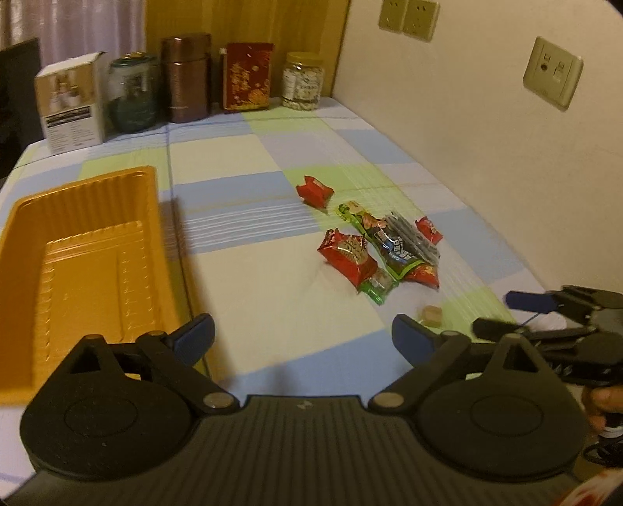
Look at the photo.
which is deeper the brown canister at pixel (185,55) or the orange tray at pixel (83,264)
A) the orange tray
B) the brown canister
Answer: B
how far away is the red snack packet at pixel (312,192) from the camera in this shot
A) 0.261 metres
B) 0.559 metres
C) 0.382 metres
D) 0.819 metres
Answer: C
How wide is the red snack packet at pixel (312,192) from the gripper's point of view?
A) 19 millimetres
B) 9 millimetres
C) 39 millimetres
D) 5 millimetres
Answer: C
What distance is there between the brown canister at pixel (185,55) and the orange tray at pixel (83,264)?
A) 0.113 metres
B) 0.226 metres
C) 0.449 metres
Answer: C
